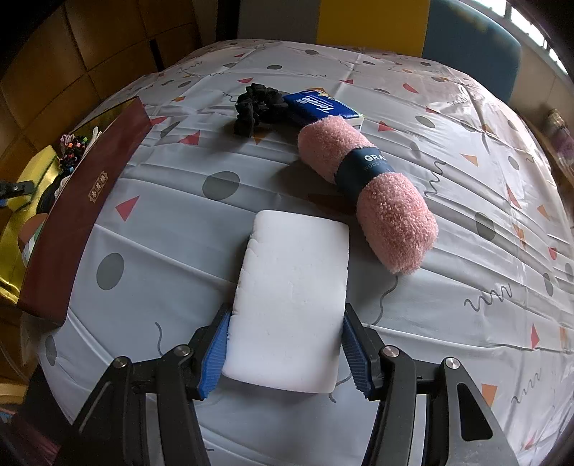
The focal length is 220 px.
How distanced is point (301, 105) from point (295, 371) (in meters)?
0.211

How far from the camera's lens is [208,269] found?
0.442ft

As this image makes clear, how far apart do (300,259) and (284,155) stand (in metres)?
0.108

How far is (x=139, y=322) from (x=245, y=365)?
8.2 centimetres

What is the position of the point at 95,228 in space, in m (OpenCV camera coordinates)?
(-0.181, -0.021, 0.152)

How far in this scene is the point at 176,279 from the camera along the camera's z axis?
132 mm

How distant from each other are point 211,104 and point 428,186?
27.8 cm

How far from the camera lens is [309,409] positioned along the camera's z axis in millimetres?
97

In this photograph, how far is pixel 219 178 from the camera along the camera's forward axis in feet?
0.555

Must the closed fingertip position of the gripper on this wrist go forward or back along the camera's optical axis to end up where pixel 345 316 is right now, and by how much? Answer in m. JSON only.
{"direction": "back", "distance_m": 0.026}

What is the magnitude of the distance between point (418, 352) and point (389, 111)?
0.277 meters

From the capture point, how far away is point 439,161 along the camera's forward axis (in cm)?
18.0

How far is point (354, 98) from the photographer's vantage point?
236 mm

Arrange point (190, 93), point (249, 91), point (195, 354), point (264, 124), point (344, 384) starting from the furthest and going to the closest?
1. point (190, 93)
2. point (264, 124)
3. point (249, 91)
4. point (344, 384)
5. point (195, 354)

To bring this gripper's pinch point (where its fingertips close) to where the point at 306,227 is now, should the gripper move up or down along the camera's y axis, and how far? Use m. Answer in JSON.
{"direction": "up", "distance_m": 0.050}

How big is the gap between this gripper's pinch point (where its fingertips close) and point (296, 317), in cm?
2.6

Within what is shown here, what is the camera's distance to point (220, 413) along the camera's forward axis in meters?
0.095

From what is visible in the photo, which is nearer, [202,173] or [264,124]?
[202,173]

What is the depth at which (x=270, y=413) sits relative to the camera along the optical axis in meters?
0.096

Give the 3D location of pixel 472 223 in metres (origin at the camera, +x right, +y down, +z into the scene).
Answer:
(0.171, -0.025, 0.147)

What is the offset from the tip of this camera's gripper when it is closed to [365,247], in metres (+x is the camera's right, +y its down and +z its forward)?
(0.052, -0.038, 0.011)

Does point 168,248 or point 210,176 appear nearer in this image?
point 168,248

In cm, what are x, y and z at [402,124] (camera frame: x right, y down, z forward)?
(14.2, -15.3, 20.9)

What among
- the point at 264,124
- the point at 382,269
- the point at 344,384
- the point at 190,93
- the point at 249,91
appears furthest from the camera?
the point at 190,93

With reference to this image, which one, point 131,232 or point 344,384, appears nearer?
point 344,384

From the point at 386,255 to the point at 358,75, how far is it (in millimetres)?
382

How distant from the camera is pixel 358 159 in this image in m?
0.126
